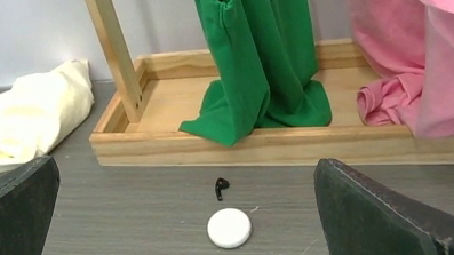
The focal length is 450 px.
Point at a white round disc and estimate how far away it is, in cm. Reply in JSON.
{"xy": [228, 228], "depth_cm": 50.4}
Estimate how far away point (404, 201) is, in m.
0.103
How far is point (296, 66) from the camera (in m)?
0.630
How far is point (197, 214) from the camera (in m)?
0.550
